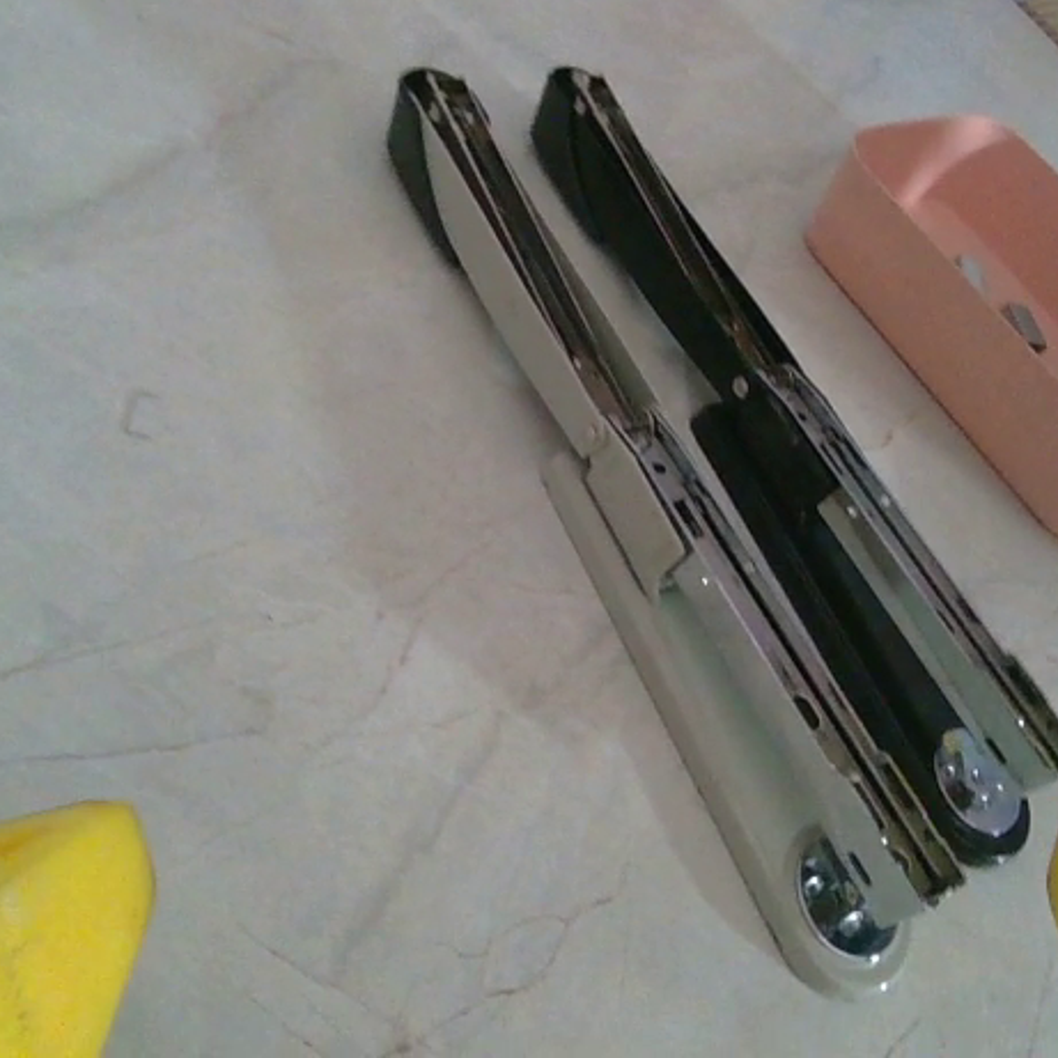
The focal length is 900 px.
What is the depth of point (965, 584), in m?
0.298
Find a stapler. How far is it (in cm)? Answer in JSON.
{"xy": [859, 730], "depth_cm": 21.0}
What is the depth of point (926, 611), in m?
0.240
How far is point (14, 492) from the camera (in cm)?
19.3
